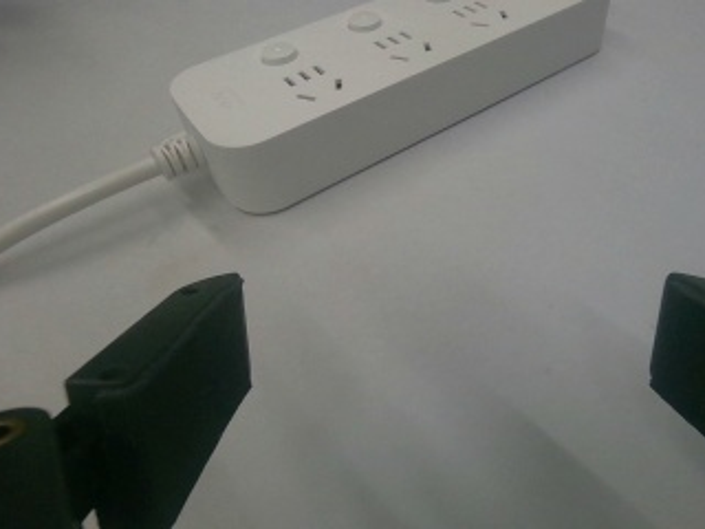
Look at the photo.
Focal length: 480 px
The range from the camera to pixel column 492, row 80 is 20.1 centimeters.
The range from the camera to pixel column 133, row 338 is 7.1 centimeters.
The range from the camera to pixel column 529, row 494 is 11.0 centimeters.
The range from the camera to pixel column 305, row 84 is 18.1 centimeters.
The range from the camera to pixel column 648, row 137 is 18.6 centimeters.
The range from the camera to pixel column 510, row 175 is 18.2 centimeters.
